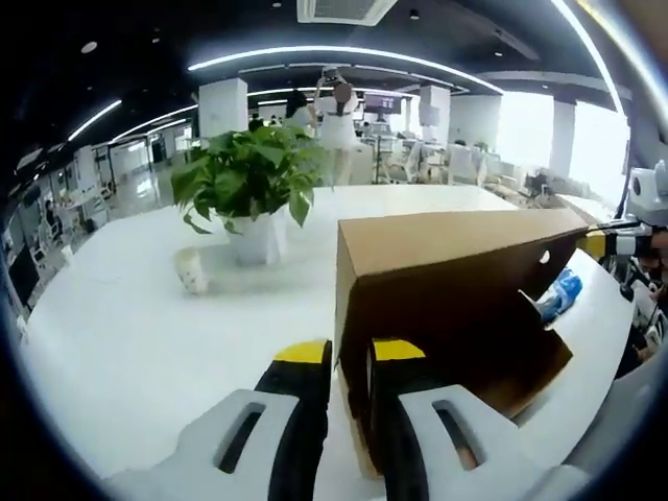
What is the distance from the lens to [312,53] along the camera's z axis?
3.440 meters

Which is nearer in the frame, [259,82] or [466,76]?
[466,76]

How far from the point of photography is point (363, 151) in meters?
3.029

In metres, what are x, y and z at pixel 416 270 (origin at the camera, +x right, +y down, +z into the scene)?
(0.029, 0.012, 0.085)

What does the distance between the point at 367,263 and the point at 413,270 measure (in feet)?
0.061

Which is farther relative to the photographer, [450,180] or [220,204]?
[450,180]

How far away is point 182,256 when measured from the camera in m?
0.365

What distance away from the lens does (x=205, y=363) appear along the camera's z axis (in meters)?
0.253

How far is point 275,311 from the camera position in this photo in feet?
1.195

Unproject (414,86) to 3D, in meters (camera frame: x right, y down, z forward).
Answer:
(2.157, -4.709, 5.215)

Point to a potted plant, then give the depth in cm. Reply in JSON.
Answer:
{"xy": [251, 182], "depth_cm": 36.8}

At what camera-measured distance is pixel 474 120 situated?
4.785m

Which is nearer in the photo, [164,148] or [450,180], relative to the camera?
[450,180]

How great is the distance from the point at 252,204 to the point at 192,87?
5.901m

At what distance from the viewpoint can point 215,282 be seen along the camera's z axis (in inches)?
16.60

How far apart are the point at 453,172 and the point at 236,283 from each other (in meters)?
3.153

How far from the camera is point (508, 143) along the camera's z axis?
3943mm

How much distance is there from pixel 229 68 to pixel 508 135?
680.8 centimetres
